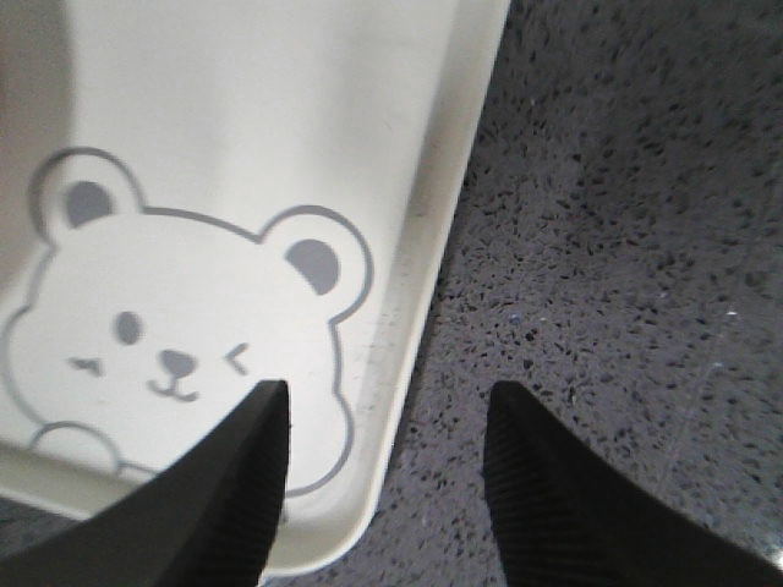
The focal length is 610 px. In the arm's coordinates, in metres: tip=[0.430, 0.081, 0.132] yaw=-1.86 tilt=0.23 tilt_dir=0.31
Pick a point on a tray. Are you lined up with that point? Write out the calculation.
Tray: at (233, 177)
Where the gripper would land: (415, 337)
Offset right in the image ~ -0.056 m
Offset up in the image ~ 0.046 m
Image right, in the arm's axes = (cos(yaw), sin(yaw)) = (cos(-1.86), sin(-1.86)) = (-0.285, -0.958)
Image up, in the arm's axes = (-sin(yaw), cos(yaw)) = (0.958, -0.285)
Move = offset right * image right + offset up * image up = -0.056 * (-0.285, -0.958) + 0.046 * (0.958, -0.285) = (0.060, 0.041) m
Target = tip + move = (0.430, 0.081) + (0.060, 0.041) = (0.490, 0.122) m
Length of the move = sqrt(0.060**2 + 0.041**2) = 0.073 m
Lined up (within 0.02 m)? 0.073 >= 0.02, so no
